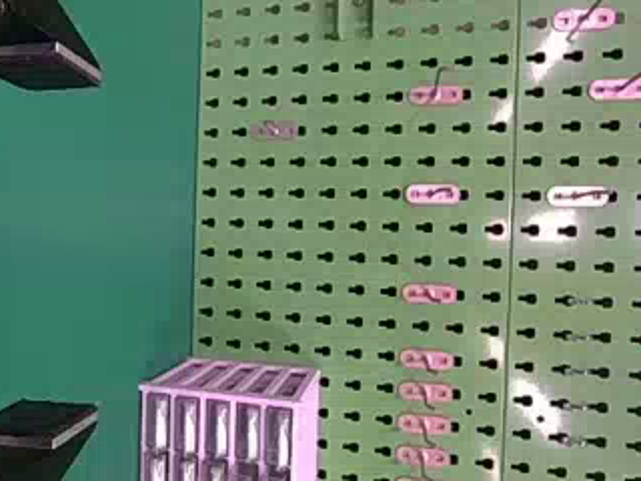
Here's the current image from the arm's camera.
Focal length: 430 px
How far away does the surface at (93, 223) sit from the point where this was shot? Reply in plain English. About 48.2 cm.
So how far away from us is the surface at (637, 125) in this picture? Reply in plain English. 61.2 cm.
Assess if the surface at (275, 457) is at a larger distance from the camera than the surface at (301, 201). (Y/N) N
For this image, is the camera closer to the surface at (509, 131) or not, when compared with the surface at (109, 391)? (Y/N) N
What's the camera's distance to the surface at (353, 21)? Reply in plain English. Depth: 67.9 cm.
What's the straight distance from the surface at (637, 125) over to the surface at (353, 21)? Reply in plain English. Straight line: 43.6 cm.
